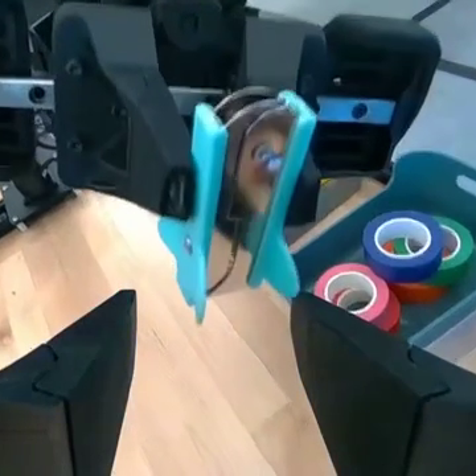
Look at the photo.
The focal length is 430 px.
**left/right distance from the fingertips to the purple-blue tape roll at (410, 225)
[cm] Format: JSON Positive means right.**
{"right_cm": 18.9}

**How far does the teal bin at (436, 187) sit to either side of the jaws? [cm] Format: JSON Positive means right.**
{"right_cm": 24.3}

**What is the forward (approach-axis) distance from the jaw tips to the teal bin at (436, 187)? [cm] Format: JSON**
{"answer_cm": 31.3}

